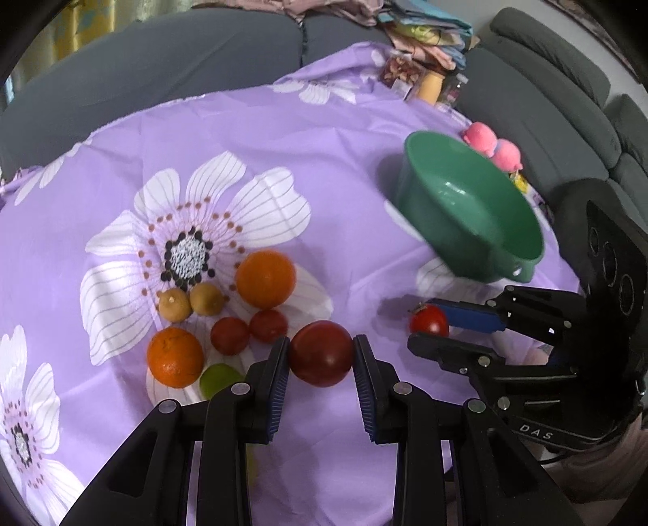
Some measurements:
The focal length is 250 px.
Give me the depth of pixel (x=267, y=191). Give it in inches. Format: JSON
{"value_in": 8.5}

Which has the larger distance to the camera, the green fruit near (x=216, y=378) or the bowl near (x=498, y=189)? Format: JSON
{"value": "bowl"}

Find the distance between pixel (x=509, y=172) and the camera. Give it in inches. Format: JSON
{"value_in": 19.3}

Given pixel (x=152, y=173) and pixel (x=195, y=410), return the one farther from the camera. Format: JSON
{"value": "pixel (x=152, y=173)"}

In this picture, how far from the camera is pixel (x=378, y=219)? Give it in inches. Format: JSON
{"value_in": 8.9}

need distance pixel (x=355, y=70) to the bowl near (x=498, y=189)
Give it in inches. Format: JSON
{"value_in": 18.8}

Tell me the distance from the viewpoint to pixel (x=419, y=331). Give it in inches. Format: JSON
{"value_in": 5.4}

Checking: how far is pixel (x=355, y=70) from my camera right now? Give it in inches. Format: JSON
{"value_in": 18.5}

